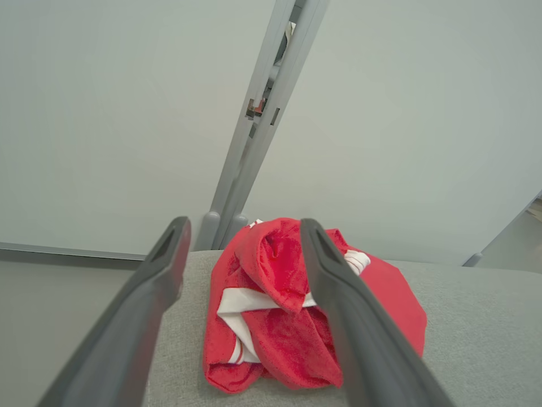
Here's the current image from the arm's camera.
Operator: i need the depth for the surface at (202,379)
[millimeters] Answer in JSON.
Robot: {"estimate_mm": 232}
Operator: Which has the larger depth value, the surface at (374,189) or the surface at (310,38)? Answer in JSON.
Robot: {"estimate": "surface at (374,189)"}
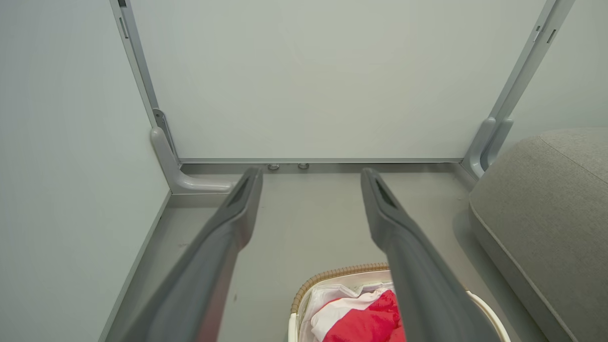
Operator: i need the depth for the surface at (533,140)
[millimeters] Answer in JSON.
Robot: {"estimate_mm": 468}
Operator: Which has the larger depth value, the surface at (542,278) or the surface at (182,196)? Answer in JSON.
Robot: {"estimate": "surface at (182,196)"}
